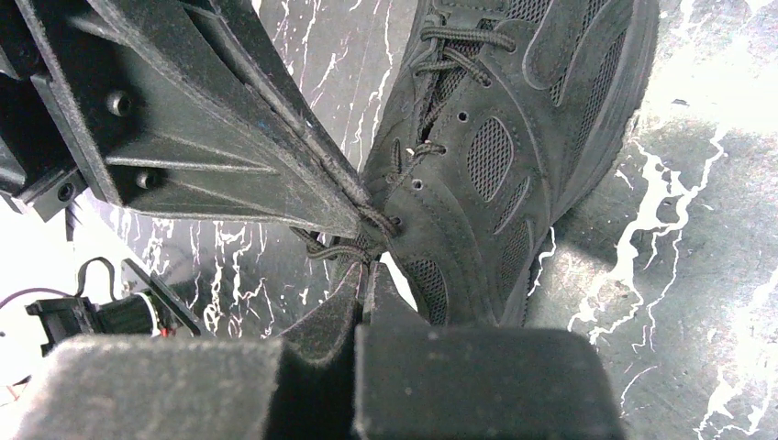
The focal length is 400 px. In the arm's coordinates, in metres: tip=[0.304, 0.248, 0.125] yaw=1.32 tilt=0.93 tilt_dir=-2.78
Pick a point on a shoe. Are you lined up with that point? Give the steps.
Shoe: at (514, 101)
Where the gripper would land if it went straight down: (487, 230)
Offset right in the image ≈ 0.039 m
Offset up in the image ≈ 0.063 m
Image right, in the arm's axes = (cos(yaw), sin(yaw)) = (cos(1.32), sin(1.32)) = (0.248, 0.969)
Image up, in the arm's axes = (-sin(yaw), cos(yaw)) = (-0.969, 0.248)
Move = offset right * image right + offset up * image up = 0.039 * (0.248, 0.969) + 0.063 * (-0.969, 0.248) = (-0.051, 0.053) m
Target = tip + move = (0.304, 0.248) + (-0.051, 0.053) = (0.253, 0.301) m
Distance to move = sqrt((-0.051)^2 + 0.053^2) = 0.074 m
Lined up (within 0.02 m)? 0.074 >= 0.02, so no
